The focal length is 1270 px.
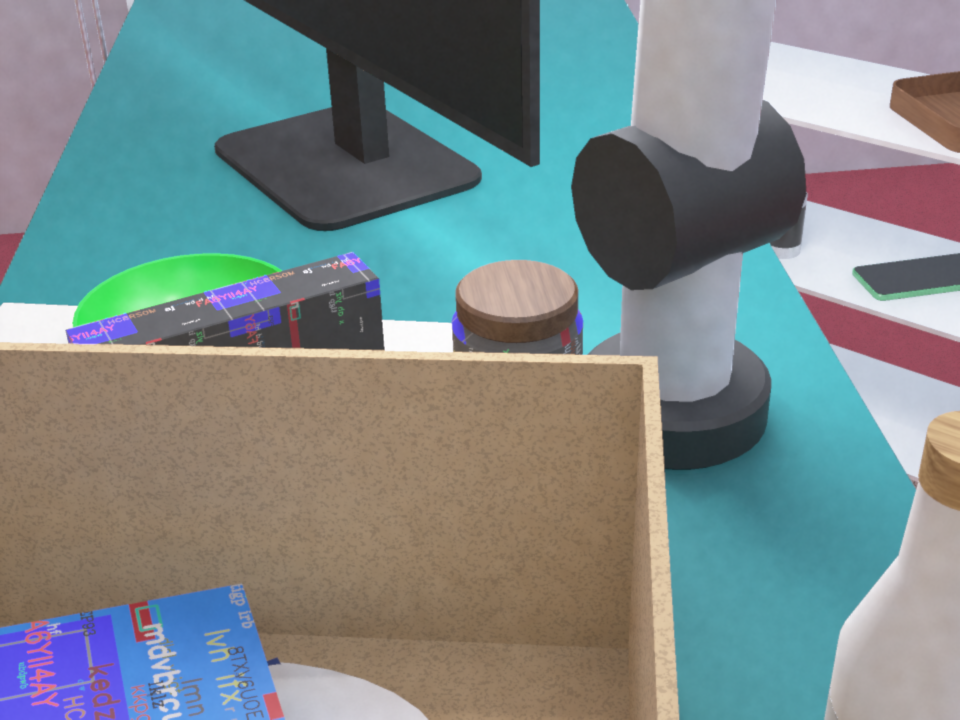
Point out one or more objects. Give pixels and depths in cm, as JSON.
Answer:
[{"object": "monitor", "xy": [420, 59], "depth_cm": 94.1}]

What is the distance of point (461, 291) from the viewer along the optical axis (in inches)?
25.43

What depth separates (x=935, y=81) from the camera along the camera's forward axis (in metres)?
1.459

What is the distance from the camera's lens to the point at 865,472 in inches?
29.27

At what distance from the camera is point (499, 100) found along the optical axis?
2.843 feet

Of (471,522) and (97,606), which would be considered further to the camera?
(97,606)

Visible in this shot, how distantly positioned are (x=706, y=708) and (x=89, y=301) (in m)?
0.508

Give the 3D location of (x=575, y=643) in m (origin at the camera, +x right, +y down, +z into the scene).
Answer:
(0.047, 0.140, 0.627)

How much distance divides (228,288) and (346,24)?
1.154 ft

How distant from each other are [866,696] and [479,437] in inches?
8.09

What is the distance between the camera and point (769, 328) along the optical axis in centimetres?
88.0

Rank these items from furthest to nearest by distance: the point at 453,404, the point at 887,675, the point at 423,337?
the point at 423,337 → the point at 453,404 → the point at 887,675

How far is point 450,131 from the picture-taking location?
118.7 centimetres

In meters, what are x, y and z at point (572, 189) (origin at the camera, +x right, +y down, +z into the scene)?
(0.052, -0.096, 0.719)

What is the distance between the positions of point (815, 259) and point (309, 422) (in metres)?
1.134

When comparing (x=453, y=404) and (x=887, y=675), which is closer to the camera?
(x=887, y=675)

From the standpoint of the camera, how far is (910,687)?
1.354 feet

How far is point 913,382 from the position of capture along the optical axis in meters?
1.708
